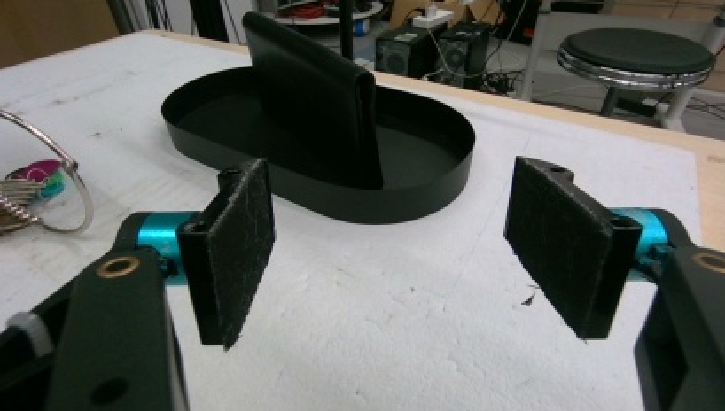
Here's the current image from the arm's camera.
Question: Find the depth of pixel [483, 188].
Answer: Pixel [483, 188] sits 0.290 metres from the camera.

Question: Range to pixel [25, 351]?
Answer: Along the camera's viewing axis, pixel [25, 351] is 0.064 metres out.

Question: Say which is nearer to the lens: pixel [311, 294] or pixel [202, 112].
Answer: The nearer to the camera, of pixel [311, 294] and pixel [202, 112], is pixel [311, 294].

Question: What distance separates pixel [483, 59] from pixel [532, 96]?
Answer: The direct distance between pixel [483, 59] and pixel [532, 96] works out to 0.319 metres.

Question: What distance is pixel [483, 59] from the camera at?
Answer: From where the picture was taken, pixel [483, 59] is about 1.795 metres away.

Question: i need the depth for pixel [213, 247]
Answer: Pixel [213, 247] lies at roughly 0.075 metres from the camera.

